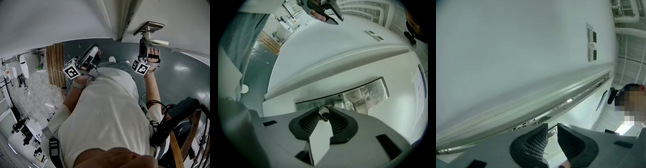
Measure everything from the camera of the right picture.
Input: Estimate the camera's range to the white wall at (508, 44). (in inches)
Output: 6.5
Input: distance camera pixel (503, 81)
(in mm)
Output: 184
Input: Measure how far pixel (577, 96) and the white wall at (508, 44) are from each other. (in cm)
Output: 36.3
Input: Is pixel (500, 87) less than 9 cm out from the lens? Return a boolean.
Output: false
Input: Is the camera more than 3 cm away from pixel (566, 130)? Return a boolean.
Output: true
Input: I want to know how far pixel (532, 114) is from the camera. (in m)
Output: 0.238
